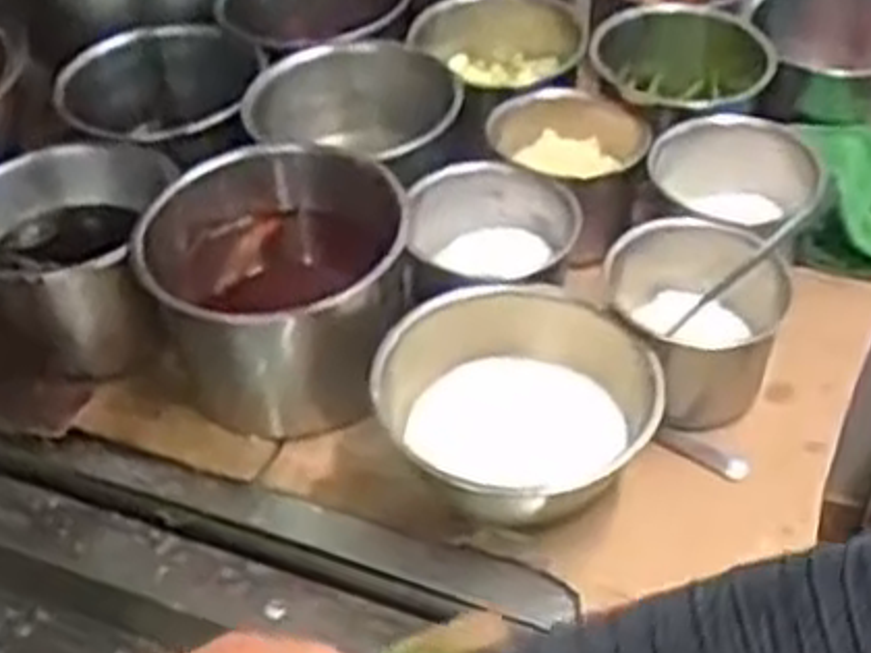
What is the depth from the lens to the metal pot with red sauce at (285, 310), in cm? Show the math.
Opposite edges: (271, 146), (271, 441)
True span across the view ≈ 19.5 cm
Span in the image = 441 - 146 = 295 px
Focal length ≈ 1350 px
Distance from the camera = focal length × true span / span in the image = 1350 × 19.5 / 295 = 89.2 cm
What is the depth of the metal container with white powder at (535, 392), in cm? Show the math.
Opposite edges: (370, 401), (664, 401)
True span across the view ≈ 17.8 cm
Span in the image = 664 - 370 = 294 px
Distance from the camera = focal length × true span / span in the image = 1350 × 17.8 / 294 = 81.7 cm
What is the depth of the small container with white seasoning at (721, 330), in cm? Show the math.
Opposite edges: (697, 219), (697, 433)
True span across the view ≈ 13.7 cm
Span in the image = 433 - 219 = 214 px
Distance from the camera = focal length × true span / span in the image = 1350 × 13.7 / 214 = 86.4 cm
